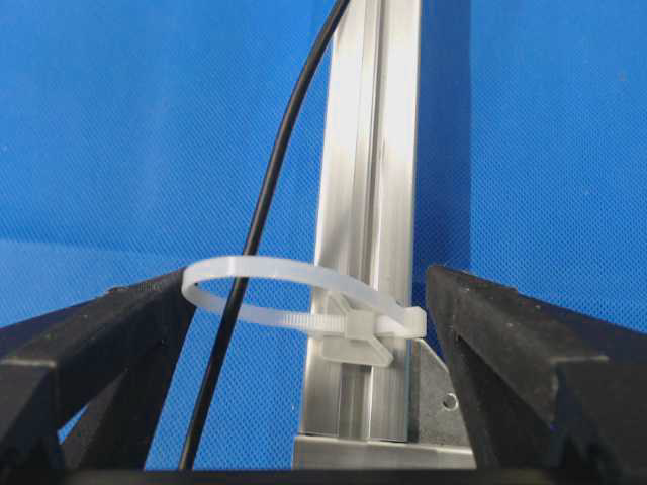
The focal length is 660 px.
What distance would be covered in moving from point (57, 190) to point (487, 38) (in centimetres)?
16.8

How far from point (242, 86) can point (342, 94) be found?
0.051m

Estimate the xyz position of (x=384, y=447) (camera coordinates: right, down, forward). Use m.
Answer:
(0.017, 0.052, 0.174)

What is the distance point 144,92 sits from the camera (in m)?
0.244

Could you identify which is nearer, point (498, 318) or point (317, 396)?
point (498, 318)

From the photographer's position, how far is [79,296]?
21.8cm

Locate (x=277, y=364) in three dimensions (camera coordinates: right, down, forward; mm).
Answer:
(-13, 36, 210)

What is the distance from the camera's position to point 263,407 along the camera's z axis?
205 mm

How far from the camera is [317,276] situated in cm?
14.3

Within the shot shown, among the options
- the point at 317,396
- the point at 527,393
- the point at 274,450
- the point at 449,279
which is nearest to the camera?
the point at 527,393

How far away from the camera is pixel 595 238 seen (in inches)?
8.73

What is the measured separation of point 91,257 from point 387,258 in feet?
0.334

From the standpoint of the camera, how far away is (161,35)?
0.829 ft

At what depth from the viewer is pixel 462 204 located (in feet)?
0.744

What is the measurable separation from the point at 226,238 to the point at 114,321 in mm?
121

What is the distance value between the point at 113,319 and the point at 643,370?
0.077 metres

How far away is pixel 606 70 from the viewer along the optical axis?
24.3cm

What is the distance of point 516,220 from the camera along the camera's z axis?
22.5 centimetres

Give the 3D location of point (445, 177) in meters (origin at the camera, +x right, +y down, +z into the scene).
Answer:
(0.044, -0.026, 0.230)

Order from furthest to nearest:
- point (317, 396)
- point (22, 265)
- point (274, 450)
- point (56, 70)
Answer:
1. point (56, 70)
2. point (22, 265)
3. point (274, 450)
4. point (317, 396)

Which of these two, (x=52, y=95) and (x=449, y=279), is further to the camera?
(x=52, y=95)

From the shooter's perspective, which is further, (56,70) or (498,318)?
(56,70)
